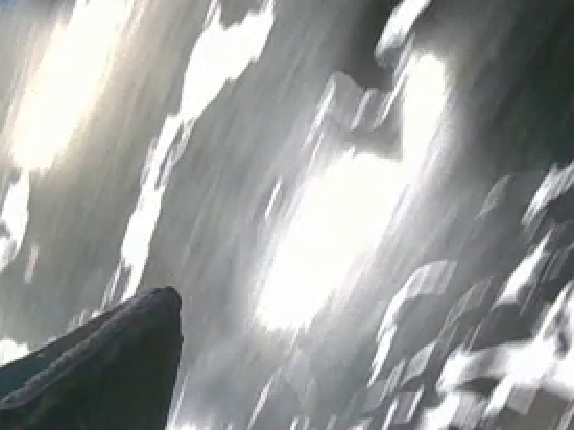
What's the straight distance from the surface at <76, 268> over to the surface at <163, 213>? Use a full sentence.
Going straight from the surface at <76, 268> to the surface at <163, 213> covers 4 centimeters.

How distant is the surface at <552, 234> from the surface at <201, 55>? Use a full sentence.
The actual distance between the surface at <201, 55> and the surface at <552, 234> is close to 11 centimeters.

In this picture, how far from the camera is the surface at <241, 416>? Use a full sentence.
The z-distance from the camera to the surface at <241, 416> is 27 centimeters.

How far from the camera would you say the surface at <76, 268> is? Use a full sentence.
From the lens, the surface at <76, 268> is about 26 centimeters away.

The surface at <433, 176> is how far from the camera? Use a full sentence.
The surface at <433, 176> is at a depth of 22 centimeters.

